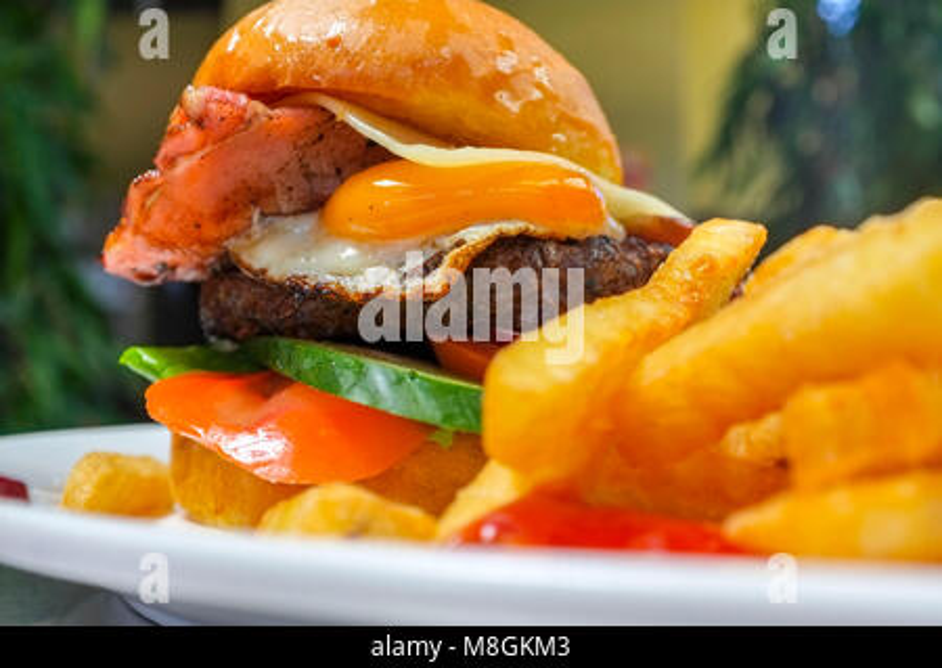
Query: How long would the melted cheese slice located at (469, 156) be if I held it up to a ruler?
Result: about 9.5 centimeters
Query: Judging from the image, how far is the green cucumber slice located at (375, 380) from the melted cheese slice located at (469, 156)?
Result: about 5.2 centimeters
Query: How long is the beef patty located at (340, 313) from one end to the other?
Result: about 10.7 centimeters
